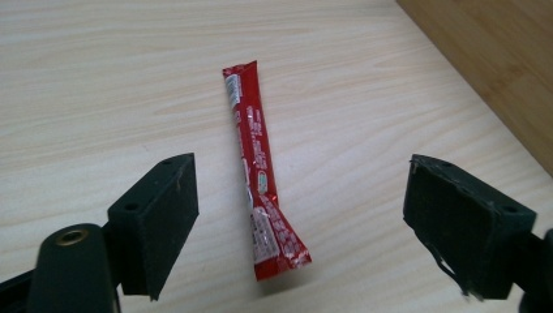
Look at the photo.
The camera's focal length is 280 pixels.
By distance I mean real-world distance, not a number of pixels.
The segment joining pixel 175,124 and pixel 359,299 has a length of 150 mm.
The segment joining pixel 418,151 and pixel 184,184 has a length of 167 mm.
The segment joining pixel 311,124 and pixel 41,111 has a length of 177 mm.
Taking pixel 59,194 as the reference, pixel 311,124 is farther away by 44 mm.
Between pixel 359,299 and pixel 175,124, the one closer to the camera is pixel 359,299.
